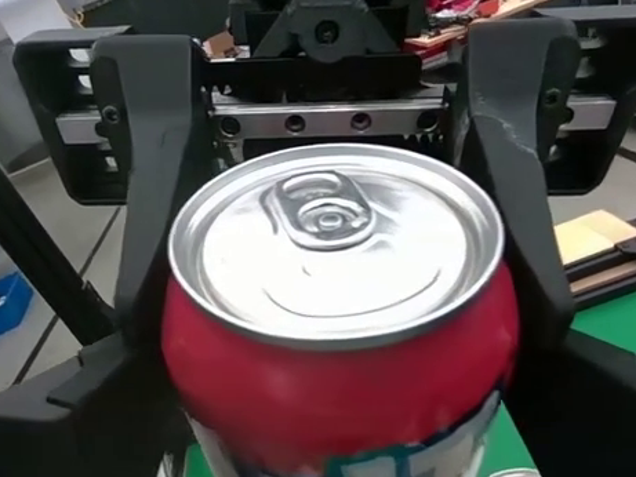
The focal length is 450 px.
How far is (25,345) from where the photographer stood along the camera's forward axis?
275.2cm

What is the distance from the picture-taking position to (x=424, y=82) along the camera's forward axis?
0.139 metres

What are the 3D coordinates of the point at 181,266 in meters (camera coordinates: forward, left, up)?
(0.071, 0.022, -0.005)

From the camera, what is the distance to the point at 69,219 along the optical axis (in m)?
4.357

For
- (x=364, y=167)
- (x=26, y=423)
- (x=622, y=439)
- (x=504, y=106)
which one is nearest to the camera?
(x=26, y=423)

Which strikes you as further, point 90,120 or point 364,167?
point 90,120

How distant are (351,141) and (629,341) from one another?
0.567m

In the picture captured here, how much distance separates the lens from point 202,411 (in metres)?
0.071

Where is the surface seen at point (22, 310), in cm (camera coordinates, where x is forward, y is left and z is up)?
(306.4, 213.9, -52.4)

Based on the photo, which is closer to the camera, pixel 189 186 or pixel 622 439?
pixel 622 439

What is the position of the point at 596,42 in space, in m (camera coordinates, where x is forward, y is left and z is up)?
(0.129, -0.078, 0.055)

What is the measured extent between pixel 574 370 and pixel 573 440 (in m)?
0.012

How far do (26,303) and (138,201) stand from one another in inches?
147.06

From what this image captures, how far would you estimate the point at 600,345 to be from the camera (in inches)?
3.14

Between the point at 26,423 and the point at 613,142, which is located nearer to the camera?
the point at 26,423

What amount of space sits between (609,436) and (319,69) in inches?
4.40

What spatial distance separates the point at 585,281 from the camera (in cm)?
63.2

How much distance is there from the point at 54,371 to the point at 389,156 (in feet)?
0.231

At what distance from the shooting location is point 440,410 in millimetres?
67

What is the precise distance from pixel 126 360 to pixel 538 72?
0.112m

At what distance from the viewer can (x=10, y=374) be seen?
2.522 m

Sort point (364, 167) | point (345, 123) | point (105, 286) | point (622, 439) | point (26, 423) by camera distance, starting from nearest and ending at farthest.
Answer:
point (26, 423)
point (622, 439)
point (364, 167)
point (345, 123)
point (105, 286)

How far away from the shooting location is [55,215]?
14.897ft
